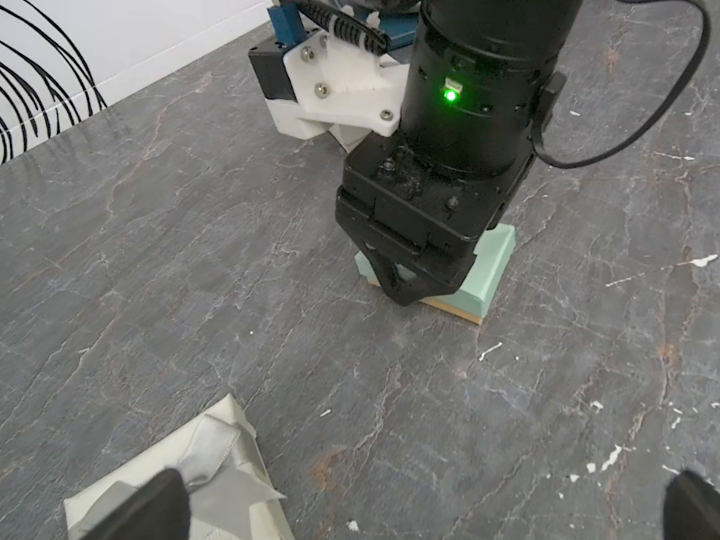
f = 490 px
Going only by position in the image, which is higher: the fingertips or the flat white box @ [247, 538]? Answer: the fingertips
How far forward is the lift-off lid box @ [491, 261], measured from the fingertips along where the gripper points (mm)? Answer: 166 millimeters
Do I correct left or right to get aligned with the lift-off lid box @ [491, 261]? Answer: right
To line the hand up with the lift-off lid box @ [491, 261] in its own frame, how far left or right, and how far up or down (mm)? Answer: right by 34 millimeters, down by 60 millimeters
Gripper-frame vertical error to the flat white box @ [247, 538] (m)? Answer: down by 0.101 meters
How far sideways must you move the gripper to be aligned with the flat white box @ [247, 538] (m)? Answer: left by 0.068 meters
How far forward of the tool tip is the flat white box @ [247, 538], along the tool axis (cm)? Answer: 5.0 centimeters
